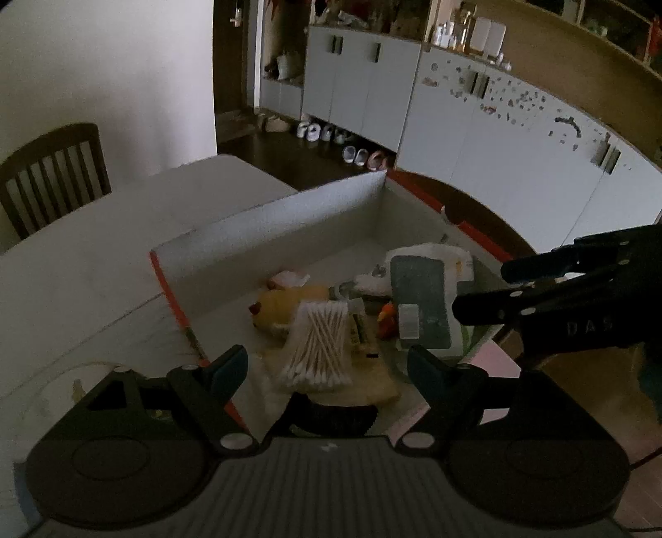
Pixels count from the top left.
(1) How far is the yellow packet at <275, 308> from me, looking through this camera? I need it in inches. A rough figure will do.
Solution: 11
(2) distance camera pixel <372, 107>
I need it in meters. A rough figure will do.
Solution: 1.79
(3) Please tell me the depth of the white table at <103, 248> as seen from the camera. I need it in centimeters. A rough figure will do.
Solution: 36
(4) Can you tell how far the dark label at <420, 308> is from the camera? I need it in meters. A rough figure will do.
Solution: 0.27
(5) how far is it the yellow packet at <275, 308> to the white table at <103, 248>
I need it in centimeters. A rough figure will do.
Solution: 29
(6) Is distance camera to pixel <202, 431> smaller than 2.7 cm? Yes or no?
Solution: No.
